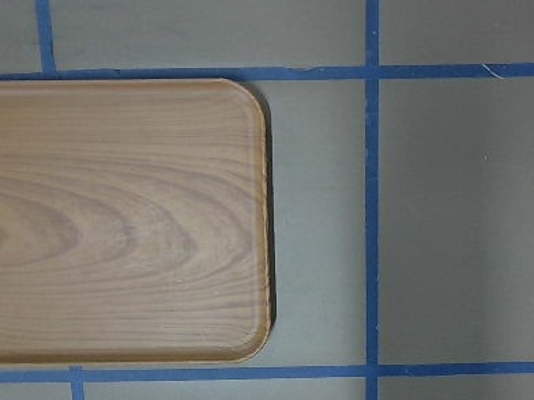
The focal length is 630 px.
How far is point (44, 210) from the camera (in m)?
0.491
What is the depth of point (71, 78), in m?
0.474
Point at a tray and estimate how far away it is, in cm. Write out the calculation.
Position in the image: (79, 221)
Edges: (79, 82), (82, 362)
Size in the image = √((82 − 79)² + (362 − 82)²) = 280 px
Actual size ≈ 22.5 cm
Depth = focal length × actual size ÷ size in the image = 630 × 22.5 ÷ 280 = 50.6 cm
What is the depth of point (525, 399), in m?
0.526
